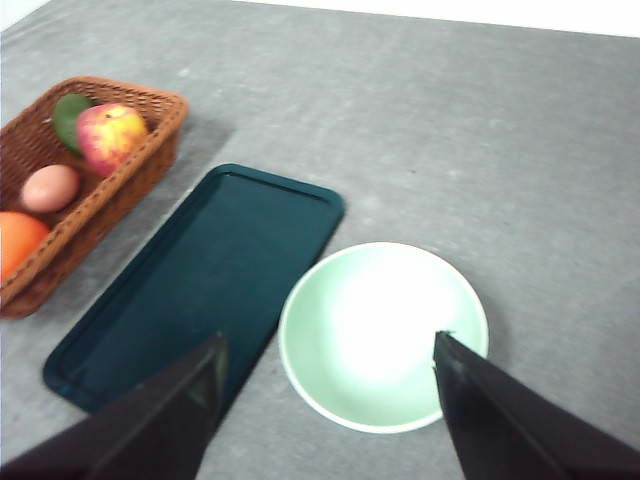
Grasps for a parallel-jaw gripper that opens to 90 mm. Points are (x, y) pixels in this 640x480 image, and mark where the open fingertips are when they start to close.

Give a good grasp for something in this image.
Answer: [[305, 265], [364, 304]]

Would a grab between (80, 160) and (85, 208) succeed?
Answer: No

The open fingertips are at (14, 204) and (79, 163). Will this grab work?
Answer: No

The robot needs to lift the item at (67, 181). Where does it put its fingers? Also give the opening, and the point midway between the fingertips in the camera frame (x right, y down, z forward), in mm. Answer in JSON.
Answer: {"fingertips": [[25, 221], [92, 178]], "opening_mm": 77, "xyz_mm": [-282, -42, 478]}

